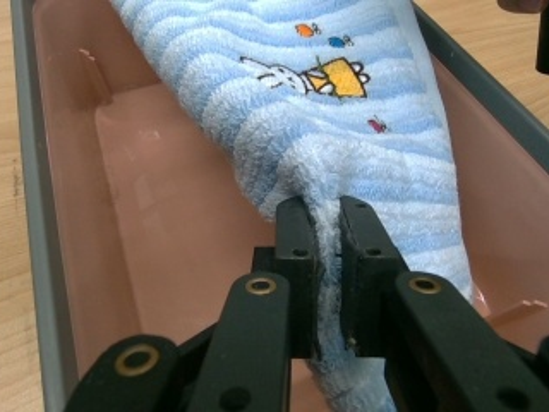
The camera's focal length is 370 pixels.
- From where the camera stands, is point (297, 21) or point (374, 301) closer?
- Point (374, 301)
- distance camera point (174, 162)
(in cm)
- 23.9 cm
- From this vantage point, how far off is point (74, 210)? (in cm)
- 14.6 cm
- I'd like the distance from the camera to point (455, 119). (in cm)
- 18.9 cm
- How far back from point (151, 35) is point (417, 60) along the optical axis? (in cm)
- 4.6 cm
